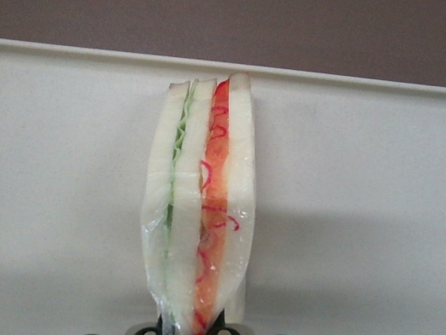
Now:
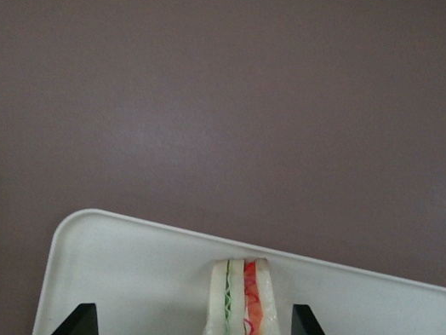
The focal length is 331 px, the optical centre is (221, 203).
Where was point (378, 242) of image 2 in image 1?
[389, 47]
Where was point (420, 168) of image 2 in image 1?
out of view
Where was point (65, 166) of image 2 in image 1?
out of view
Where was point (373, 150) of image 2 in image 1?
out of view
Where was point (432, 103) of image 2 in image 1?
out of view
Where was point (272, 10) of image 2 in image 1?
out of view
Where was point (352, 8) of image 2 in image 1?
out of view
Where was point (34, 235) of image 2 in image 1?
out of view
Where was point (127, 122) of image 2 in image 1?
out of view
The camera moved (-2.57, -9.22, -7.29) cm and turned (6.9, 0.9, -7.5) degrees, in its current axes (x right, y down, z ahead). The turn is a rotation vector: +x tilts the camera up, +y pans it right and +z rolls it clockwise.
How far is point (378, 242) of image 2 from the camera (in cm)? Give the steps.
Same point in image 1: (389, 47)
Lens distortion: small
Corrected for the turn = (389, 47) rotated by (-6.9, -0.9, 7.5) degrees = (391, 115)
Disparity in y = 115 − 242 = -127 px
Pixels from centre = 115 − 203 = -88 px
Depth = (focal length × move down − pixels from centre × move ahead) ÷ disparity = (331 × (-9.22) − (-88) × (-7.29)) ÷ (-127) = (-3051.82 − 641.52) ÷ (-127) = -3693.34 ÷ (-127) = 29.1 cm
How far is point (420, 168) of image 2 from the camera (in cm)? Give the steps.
Same point in image 1: out of view, so can't triangulate
Depth by eye ≈ 28.9 cm
